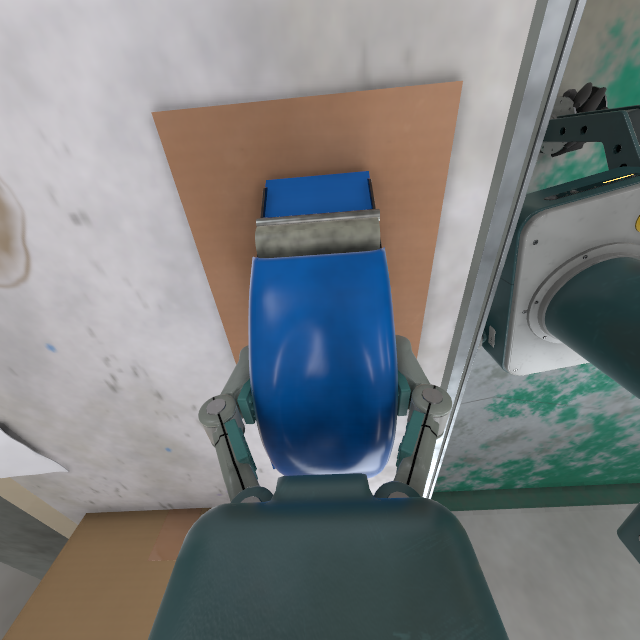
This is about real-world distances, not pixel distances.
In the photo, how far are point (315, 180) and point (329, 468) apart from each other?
0.454ft

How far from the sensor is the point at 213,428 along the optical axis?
8.5 centimetres

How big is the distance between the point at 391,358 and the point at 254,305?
0.179 feet

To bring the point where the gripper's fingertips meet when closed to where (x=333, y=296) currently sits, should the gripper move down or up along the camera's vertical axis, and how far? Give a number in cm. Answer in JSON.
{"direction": "up", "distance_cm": 2.7}

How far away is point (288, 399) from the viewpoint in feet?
0.306

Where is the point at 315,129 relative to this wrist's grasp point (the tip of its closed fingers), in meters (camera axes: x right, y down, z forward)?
(-0.004, -0.115, 0.008)

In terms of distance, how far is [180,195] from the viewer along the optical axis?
0.467 feet

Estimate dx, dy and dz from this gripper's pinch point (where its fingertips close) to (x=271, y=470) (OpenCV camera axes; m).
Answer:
(-0.061, 0.164, 0.186)

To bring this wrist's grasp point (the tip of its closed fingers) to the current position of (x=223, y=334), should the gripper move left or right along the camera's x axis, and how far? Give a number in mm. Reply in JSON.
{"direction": "left", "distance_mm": 78}

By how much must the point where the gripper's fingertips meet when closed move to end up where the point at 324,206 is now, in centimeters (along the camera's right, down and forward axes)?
(0.0, -7.4, 0.5)

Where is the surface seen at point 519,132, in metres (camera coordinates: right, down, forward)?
(0.104, -0.098, 0.131)

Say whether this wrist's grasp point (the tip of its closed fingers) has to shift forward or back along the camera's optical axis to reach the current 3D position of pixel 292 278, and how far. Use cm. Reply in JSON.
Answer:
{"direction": "back", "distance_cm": 2.1}

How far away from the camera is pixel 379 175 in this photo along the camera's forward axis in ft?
0.451

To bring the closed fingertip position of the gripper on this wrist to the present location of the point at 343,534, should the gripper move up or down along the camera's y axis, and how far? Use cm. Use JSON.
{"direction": "down", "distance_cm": 2.1}

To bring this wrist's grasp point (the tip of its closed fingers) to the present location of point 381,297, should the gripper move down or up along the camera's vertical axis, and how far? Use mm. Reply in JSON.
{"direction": "up", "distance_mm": 27}

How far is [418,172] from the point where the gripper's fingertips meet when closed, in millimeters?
113

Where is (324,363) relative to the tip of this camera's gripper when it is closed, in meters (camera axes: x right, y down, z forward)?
(0.000, -0.003, -0.026)

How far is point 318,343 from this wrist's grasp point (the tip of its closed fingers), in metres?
0.028

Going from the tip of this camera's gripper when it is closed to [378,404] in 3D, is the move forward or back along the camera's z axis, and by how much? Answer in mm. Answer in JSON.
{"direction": "back", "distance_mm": 29}

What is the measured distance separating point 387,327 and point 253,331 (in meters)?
0.049
